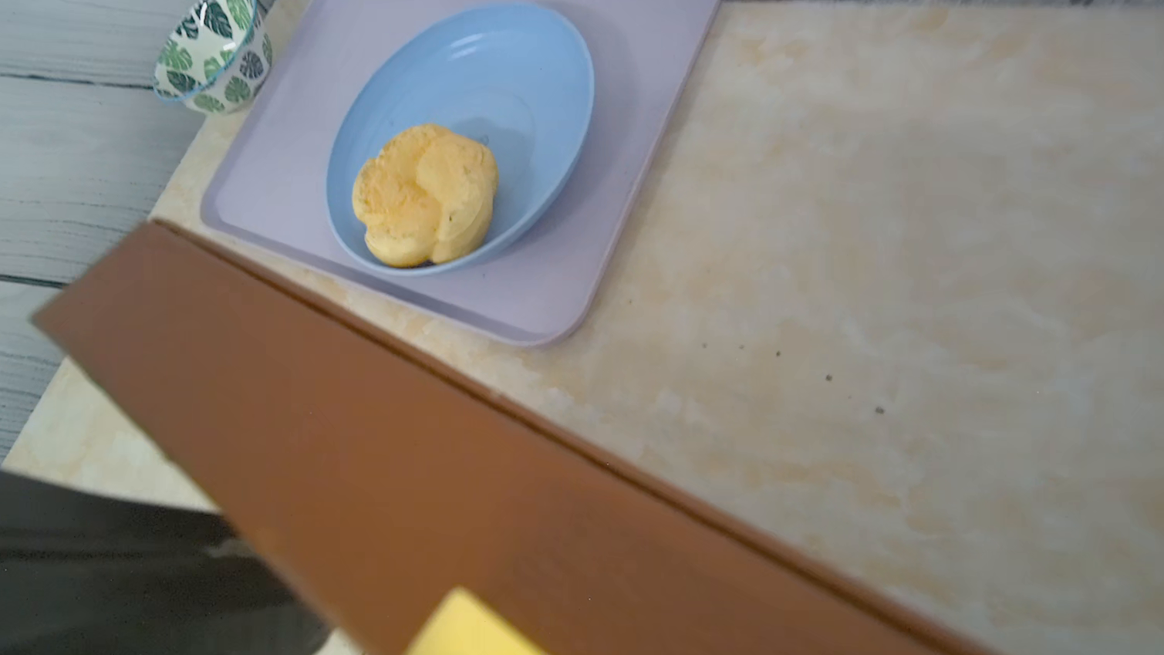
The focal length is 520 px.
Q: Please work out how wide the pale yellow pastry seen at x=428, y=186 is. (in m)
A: 0.093 meters
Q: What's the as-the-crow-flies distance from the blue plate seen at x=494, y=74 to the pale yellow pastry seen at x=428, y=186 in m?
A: 0.106 meters
